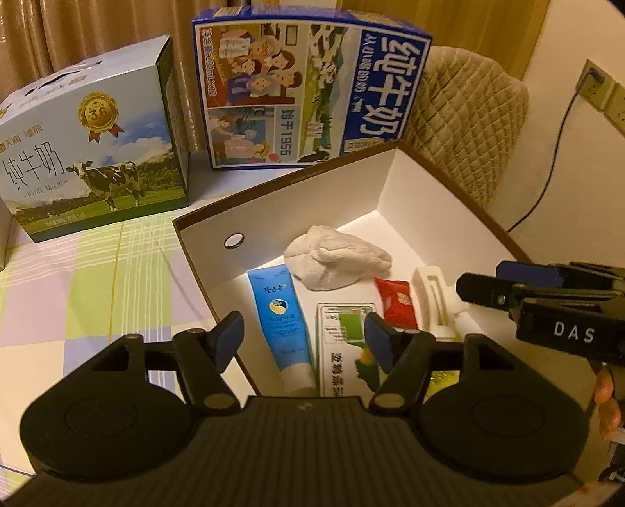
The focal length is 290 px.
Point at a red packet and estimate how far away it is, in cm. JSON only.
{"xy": [398, 307], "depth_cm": 27.1}
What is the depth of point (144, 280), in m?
0.291
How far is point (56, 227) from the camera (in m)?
0.292
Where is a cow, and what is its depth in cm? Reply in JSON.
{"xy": [105, 180], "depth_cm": 27.6}
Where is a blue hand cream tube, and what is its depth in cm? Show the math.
Position in the image: (281, 316)
Edges: (264, 337), (306, 326)
Size in the image = √((306 − 264)² + (337 − 326)²) = 43 px
Actual size ≈ 4.0 cm
Depth = focal length × actual size / size in the image = 290 × 4.0 / 43 = 27.0 cm
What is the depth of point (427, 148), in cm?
46.9
